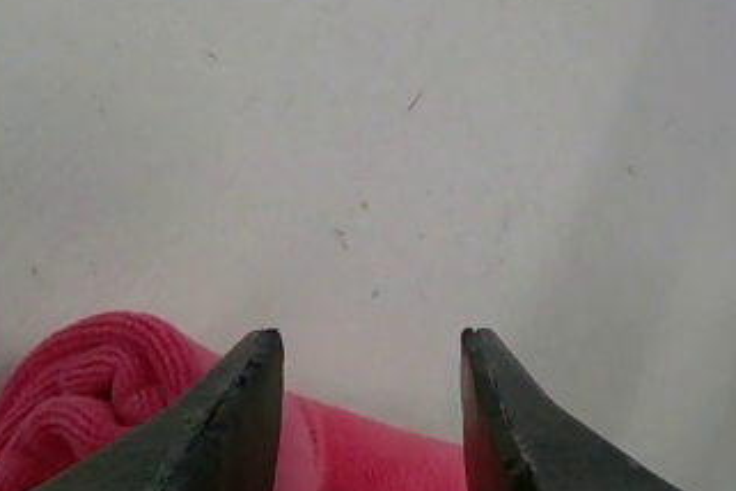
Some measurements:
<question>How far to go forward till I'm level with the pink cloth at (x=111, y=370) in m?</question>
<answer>0.008</answer>
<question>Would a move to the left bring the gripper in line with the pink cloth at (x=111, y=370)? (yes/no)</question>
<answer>yes</answer>
